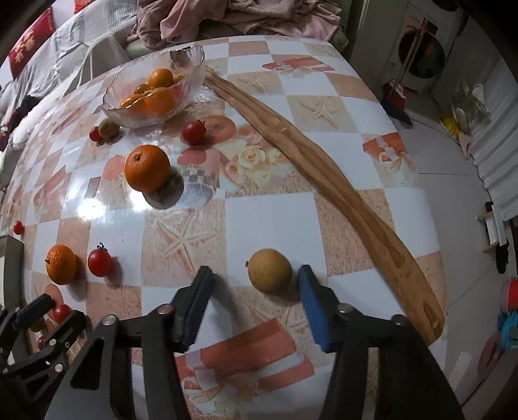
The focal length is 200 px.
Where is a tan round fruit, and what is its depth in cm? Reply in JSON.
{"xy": [268, 267], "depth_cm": 10.5}
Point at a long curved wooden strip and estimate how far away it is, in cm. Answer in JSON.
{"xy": [400, 270], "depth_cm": 10.9}
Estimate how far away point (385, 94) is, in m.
0.90
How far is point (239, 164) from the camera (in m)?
0.15
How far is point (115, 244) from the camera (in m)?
0.13
